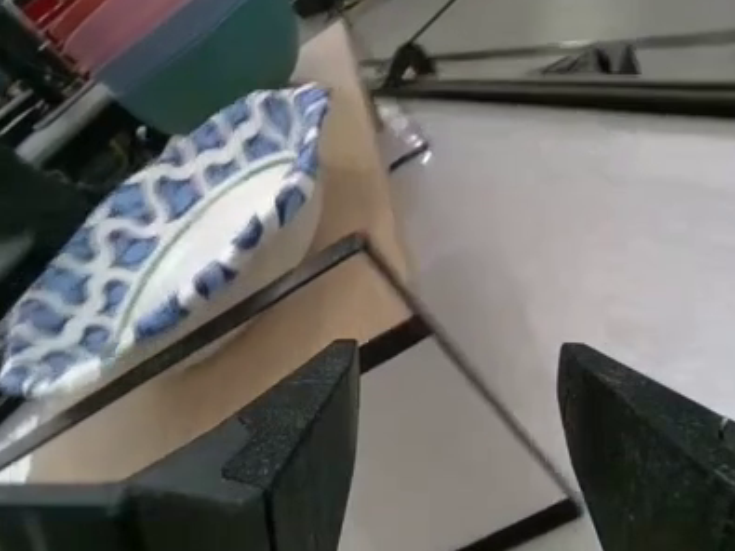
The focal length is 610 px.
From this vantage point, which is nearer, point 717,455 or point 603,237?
point 717,455

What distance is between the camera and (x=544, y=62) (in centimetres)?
244.3

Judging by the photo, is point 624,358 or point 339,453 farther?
point 624,358

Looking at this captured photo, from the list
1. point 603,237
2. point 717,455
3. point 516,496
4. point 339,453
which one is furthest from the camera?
point 603,237

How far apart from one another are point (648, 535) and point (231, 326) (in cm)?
15.3

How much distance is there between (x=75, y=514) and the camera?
3.7cm

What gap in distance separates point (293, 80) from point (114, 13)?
14.9cm

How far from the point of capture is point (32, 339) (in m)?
0.286

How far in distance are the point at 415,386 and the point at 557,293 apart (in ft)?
0.700

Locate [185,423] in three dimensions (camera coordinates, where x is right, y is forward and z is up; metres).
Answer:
(-0.066, 0.224, -0.053)

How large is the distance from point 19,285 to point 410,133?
77.9 centimetres

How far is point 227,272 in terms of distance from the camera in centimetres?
22.3

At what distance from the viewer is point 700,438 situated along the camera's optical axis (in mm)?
67

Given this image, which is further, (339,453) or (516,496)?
(516,496)

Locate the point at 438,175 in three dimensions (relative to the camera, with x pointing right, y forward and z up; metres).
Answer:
(0.074, 0.625, 0.104)

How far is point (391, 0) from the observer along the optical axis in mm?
4400

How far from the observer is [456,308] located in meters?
0.460

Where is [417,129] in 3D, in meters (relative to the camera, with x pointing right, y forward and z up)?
(0.060, 0.708, 0.172)

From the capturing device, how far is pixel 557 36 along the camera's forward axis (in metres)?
2.562

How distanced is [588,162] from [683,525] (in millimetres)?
462

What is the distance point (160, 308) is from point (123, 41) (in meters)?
0.265

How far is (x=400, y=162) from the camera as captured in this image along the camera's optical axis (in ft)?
2.295

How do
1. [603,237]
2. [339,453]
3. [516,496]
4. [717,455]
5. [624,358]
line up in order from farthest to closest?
[603,237], [624,358], [516,496], [339,453], [717,455]
